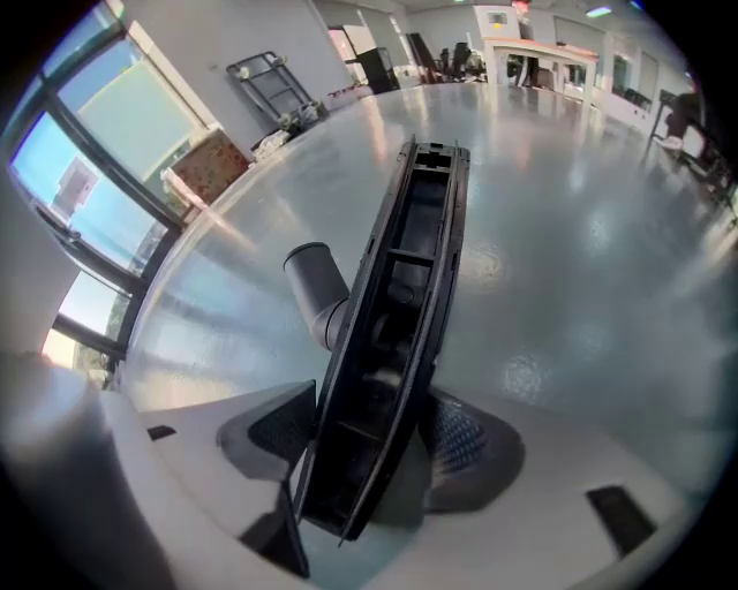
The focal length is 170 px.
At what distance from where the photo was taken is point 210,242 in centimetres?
41.0

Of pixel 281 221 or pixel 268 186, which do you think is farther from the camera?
pixel 268 186

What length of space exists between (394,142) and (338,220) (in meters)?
0.255

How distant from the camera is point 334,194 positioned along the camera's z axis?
0.242 metres

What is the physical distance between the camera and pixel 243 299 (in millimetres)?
206

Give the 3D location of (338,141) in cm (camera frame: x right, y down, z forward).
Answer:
(-9.2, -48.8, 41.7)

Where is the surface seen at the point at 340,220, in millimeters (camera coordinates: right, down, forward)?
(-34, -100, 203)

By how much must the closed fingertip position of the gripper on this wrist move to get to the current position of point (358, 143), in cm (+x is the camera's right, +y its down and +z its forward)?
(-1.9, -44.1, 23.5)

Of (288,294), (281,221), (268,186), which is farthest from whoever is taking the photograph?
(268,186)

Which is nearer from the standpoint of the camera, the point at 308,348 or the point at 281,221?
the point at 308,348

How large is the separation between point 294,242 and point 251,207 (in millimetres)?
308

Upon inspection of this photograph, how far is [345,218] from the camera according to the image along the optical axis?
7.97 inches

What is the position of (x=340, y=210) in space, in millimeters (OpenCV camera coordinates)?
(-37, -120, 214)

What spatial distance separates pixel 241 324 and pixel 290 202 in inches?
9.55

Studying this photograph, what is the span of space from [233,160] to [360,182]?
180.8 cm

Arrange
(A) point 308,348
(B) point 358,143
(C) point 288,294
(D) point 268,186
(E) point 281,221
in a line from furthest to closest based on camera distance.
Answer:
(D) point 268,186 > (B) point 358,143 > (E) point 281,221 > (C) point 288,294 > (A) point 308,348

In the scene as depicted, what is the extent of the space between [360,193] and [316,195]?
9.3 cm

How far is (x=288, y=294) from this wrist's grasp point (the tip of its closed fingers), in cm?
12.5

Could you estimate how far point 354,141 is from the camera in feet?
1.192

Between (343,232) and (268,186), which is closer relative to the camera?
(343,232)

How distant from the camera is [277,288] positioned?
188 mm

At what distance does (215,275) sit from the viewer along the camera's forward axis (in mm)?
282

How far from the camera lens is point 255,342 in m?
0.169

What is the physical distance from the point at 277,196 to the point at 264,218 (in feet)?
0.267

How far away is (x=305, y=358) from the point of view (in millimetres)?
143
